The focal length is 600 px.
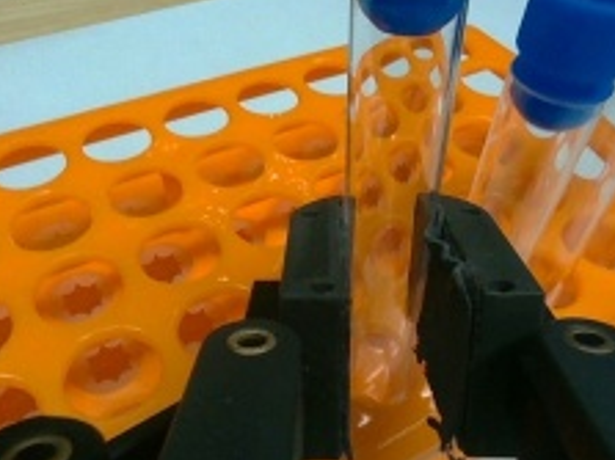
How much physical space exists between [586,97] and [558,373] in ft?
0.123

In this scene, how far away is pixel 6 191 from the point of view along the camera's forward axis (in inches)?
5.71

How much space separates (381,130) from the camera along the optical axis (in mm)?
68

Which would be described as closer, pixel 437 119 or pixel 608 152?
pixel 437 119

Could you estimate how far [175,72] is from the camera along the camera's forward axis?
0.271m

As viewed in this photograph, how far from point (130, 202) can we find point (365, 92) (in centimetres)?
10.0

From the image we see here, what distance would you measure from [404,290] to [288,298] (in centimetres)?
1.9

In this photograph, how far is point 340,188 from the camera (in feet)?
0.491

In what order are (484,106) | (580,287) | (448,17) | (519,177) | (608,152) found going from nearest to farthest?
(448,17), (519,177), (608,152), (580,287), (484,106)

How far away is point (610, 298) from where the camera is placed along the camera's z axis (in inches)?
5.12

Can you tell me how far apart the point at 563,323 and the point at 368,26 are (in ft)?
0.142

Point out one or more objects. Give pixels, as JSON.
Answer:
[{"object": "clear test tube", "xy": [404, 174]}]

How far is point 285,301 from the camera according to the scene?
75 mm

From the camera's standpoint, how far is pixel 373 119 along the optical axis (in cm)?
6.8

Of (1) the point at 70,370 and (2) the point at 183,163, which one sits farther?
(2) the point at 183,163

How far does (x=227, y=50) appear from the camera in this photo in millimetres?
285

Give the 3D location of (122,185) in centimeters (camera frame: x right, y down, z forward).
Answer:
(-4.6, -1.1, 15.0)

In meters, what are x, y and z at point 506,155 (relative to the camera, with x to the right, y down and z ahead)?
(0.031, -0.012, 0.092)
